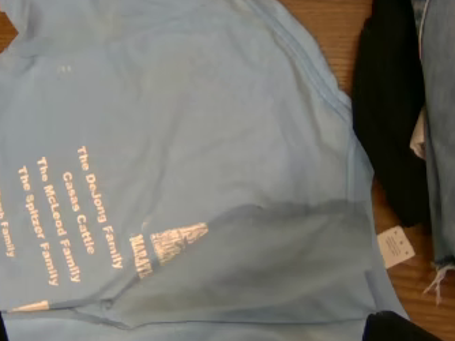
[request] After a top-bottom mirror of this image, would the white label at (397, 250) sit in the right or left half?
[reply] right
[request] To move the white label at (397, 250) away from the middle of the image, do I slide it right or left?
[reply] right
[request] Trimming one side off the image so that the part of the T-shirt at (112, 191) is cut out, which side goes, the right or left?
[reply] left
